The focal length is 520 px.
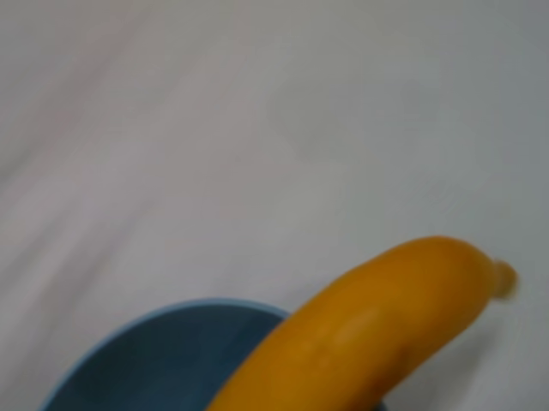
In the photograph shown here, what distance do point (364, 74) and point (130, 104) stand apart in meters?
0.158

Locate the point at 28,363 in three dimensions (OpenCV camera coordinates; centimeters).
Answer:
(-13.1, 8.2, 27.4)

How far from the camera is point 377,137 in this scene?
31.8 centimetres

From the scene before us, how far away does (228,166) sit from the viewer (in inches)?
12.56

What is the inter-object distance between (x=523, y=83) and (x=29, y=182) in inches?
12.40

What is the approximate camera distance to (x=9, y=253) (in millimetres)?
309

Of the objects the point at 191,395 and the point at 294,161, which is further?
the point at 294,161

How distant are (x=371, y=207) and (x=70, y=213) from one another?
18.0cm

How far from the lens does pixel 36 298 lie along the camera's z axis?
0.960ft

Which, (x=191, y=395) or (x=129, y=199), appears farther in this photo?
(x=129, y=199)

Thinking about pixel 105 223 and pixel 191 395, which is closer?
pixel 191 395

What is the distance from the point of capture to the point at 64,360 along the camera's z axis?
0.893 feet

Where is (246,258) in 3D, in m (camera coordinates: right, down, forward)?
(-0.019, 0.028, 0.286)

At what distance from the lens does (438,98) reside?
1.076 ft

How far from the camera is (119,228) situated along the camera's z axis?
0.307m

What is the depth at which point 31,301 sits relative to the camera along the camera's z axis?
292mm

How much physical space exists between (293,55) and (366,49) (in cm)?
5.0
